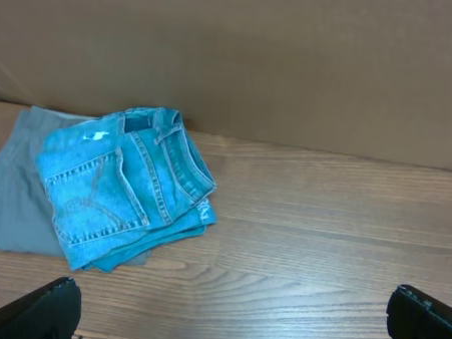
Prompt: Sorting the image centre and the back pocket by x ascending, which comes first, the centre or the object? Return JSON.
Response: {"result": "the object"}

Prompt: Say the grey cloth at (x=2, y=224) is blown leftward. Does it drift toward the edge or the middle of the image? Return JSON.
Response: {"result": "the edge"}

